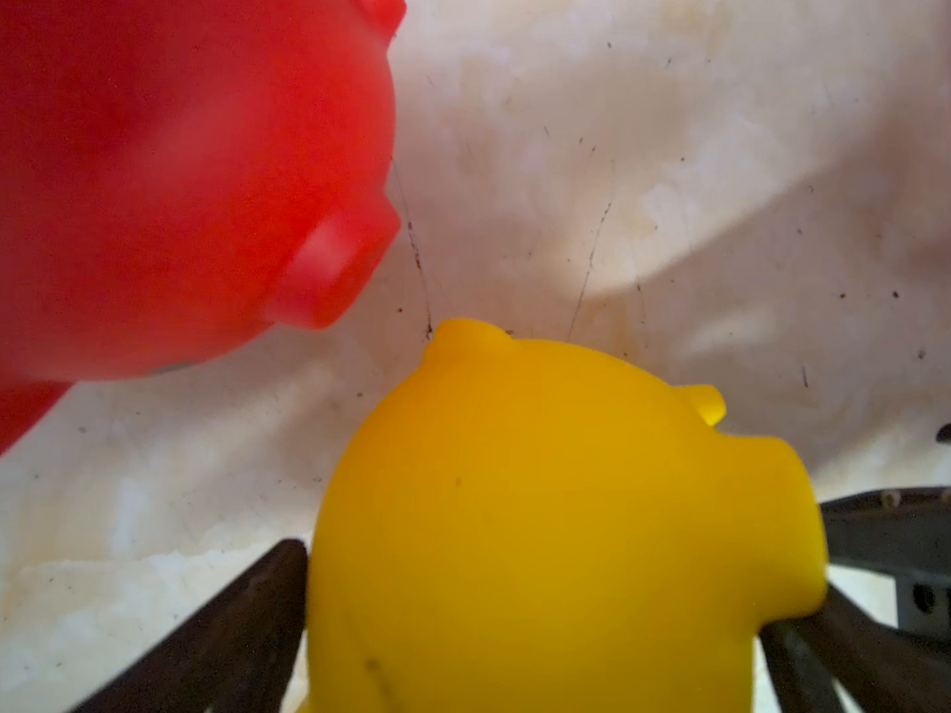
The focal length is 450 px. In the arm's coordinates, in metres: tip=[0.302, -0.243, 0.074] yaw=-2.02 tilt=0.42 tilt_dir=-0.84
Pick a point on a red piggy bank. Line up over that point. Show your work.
Red piggy bank: pixel (137, 80)
Going straight down, the gripper lands at: (495, 446)
Gap right in the image ≈ -0.052 m
Gap up in the image ≈ 0.079 m
Image right, in the arm's axes = (cos(yaw), sin(yaw)) = (cos(-2.02), sin(-2.02)) = (-0.434, -0.901)
Image up, in the arm's axes = (-sin(yaw), cos(yaw)) = (0.901, -0.434)
Move = gap right × image right + gap up × image up = -0.052 × (-0.434, -0.901) + 0.079 × (0.901, -0.434) = (0.094, 0.013) m
Goal = tip + move = (0.302, -0.243) + (0.094, 0.013) = (0.396, -0.230) m
Length of the move = √(0.094² + 0.013²) = 0.095 m
Already lined up (within 0.02 m)? 0.095 ≥ 0.02, so no
